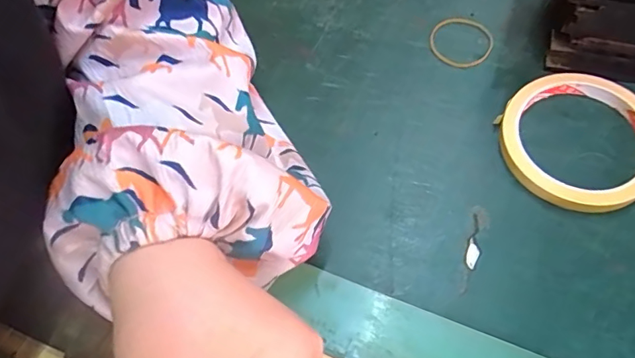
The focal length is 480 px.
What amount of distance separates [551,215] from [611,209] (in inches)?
1.29

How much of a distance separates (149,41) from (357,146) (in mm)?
137

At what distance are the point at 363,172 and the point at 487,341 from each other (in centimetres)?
11.9

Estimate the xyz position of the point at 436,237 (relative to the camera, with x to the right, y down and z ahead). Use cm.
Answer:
(6.9, 3.4, 28.0)

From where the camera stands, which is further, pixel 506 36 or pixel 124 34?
pixel 506 36

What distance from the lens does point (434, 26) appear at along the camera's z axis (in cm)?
35.0

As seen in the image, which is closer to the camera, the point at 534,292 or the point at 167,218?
the point at 167,218

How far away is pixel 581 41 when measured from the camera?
0.32m

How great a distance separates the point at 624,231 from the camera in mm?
273

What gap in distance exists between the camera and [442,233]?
281mm

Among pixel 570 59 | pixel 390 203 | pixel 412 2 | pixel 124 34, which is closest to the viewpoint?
pixel 124 34

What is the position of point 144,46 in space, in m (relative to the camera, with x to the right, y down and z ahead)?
(-0.086, -0.066, 0.244)

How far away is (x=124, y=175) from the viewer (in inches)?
7.57

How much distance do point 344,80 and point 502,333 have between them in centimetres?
19.0

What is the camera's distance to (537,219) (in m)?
0.28

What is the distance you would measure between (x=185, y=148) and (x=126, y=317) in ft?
0.22

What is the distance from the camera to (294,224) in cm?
22.0

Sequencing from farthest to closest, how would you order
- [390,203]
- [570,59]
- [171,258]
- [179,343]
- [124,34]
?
[570,59] → [390,203] → [124,34] → [171,258] → [179,343]

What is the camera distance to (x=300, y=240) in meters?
0.23

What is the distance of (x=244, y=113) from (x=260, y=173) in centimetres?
5.4

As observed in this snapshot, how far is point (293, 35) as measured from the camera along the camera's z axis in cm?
36.3

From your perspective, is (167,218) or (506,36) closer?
(167,218)

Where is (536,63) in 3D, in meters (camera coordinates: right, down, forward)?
(0.152, -0.080, 0.332)
